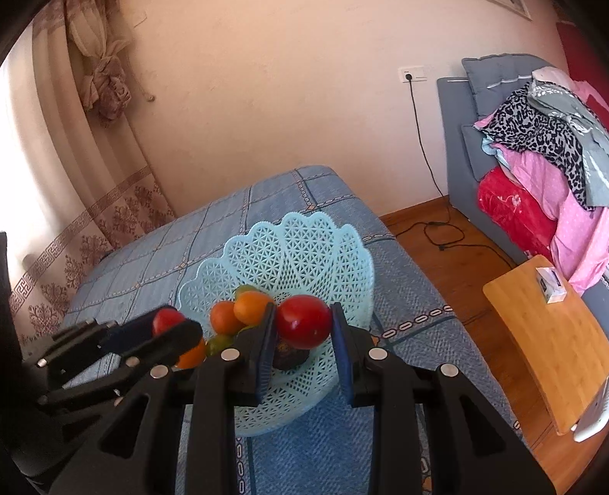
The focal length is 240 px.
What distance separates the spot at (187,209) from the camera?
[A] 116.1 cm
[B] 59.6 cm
A
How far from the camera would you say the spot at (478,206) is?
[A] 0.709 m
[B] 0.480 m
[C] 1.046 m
C
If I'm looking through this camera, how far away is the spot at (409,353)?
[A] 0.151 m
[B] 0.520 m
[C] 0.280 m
A
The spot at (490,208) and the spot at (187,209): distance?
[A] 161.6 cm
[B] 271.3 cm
A
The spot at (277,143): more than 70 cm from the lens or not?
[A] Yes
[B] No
A
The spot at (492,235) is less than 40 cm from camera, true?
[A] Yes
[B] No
B
